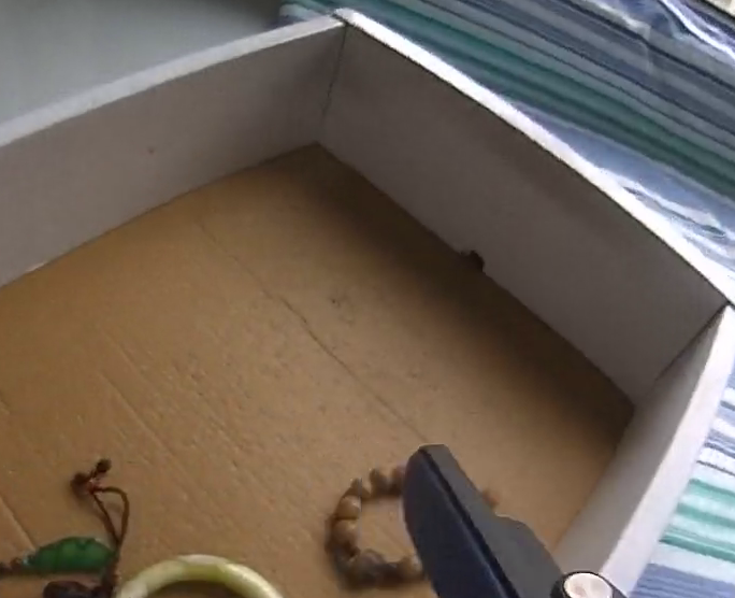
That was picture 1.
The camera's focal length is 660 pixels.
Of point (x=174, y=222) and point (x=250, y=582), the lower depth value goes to point (x=250, y=582).
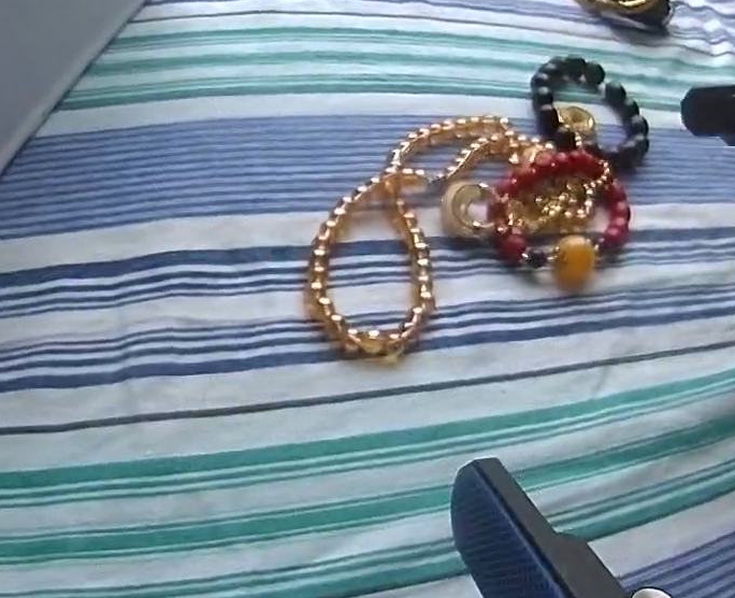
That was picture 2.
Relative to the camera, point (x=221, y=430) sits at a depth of 0.19 m.
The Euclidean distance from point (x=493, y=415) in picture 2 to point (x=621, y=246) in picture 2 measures 0.11 m.
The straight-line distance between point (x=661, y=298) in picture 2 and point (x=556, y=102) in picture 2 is 0.11 m.
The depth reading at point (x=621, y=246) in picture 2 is 0.28 m.
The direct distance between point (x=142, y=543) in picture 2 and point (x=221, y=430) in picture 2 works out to 0.04 m.
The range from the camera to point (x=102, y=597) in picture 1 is 0.23 m.
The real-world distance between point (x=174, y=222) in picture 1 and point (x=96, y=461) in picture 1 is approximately 0.16 m.
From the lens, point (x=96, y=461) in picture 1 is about 0.27 m away.
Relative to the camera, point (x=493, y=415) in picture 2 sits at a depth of 0.22 m.
